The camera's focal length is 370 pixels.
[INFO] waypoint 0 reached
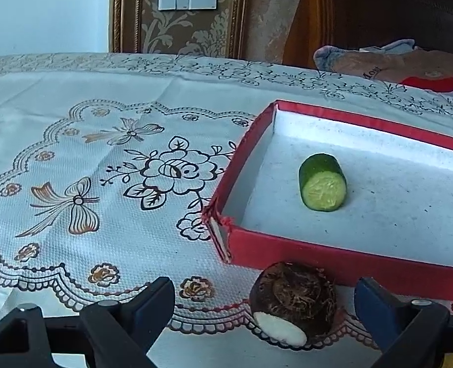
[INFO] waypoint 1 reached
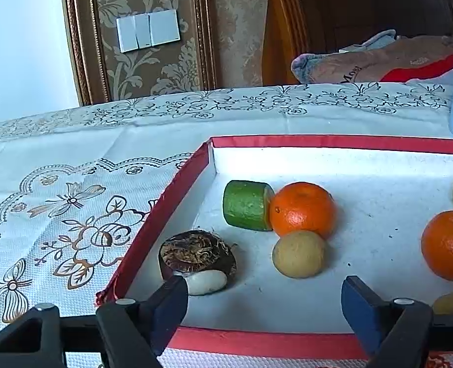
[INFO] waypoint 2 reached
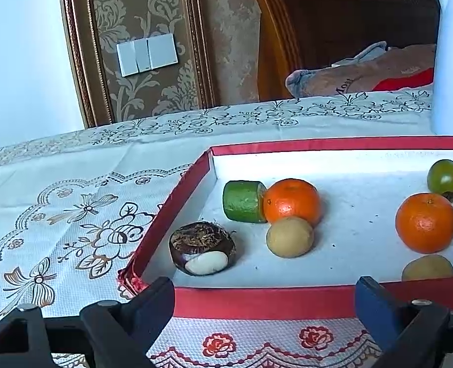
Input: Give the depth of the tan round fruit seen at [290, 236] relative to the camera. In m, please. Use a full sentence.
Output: The tan round fruit seen at [290, 236] is at a depth of 0.236 m.
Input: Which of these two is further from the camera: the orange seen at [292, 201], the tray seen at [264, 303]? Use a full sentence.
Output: Seen from the camera, of the orange seen at [292, 201] and the tray seen at [264, 303] the further one is the orange.
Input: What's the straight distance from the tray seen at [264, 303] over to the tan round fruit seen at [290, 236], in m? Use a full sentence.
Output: As the crow flies, the tray seen at [264, 303] to the tan round fruit seen at [290, 236] is 0.061 m.
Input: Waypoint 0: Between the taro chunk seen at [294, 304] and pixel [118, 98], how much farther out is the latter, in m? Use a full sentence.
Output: Pixel [118, 98] sits deeper in the scene than the taro chunk seen at [294, 304], by 0.265 m.
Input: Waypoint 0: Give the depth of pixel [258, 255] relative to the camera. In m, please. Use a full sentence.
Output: Pixel [258, 255] has a depth from the camera of 0.193 m.
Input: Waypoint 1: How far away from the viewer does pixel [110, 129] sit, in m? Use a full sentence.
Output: Relative to the camera, pixel [110, 129] sits at a depth of 0.471 m.
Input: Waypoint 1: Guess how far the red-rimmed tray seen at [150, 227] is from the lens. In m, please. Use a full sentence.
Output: The depth of the red-rimmed tray seen at [150, 227] is 0.221 m.
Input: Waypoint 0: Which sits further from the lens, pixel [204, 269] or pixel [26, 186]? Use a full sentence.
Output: Of pixel [26, 186] and pixel [204, 269], the one farther from the camera is pixel [26, 186].
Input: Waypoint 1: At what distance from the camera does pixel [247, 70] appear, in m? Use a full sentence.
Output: The photo places pixel [247, 70] at a depth of 1.209 m.
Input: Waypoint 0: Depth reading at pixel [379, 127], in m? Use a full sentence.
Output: The z-distance from the camera to pixel [379, 127] is 0.331 m.
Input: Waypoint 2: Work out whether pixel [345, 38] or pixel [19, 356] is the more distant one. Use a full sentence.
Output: Of the two, pixel [345, 38] and pixel [19, 356], the farther is pixel [345, 38].
